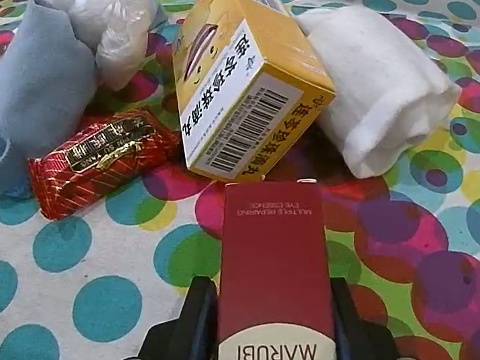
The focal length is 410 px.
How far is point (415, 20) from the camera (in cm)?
24.9
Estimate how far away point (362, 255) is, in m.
0.14
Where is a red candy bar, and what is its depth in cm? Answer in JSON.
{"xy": [103, 161], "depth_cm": 14.6}
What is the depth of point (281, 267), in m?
0.10
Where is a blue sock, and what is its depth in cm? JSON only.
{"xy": [26, 94], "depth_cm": 14.3}
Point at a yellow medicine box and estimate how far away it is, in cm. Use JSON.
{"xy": [251, 87], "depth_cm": 12.2}
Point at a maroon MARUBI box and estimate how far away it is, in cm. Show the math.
Location: (274, 288)
Opposite edges: (219, 290), (330, 290)
Size in the image = 330 − 219 = 111 px
Physical size ≈ 2.8 cm
Distance = focal length × physical size ÷ size in the image = 410 × 2.8 ÷ 111 = 10.3 cm
